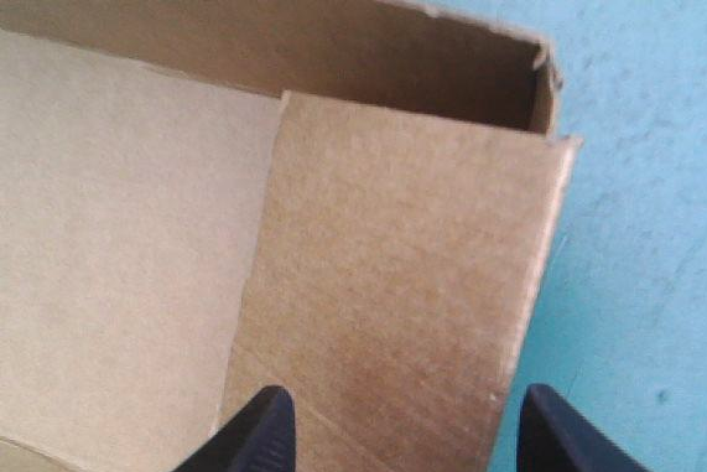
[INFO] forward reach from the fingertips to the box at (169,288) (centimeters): 13.9
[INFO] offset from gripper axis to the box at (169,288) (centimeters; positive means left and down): [9.8, 2.7]
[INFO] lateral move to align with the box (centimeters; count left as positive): 9.8
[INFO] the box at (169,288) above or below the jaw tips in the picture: above
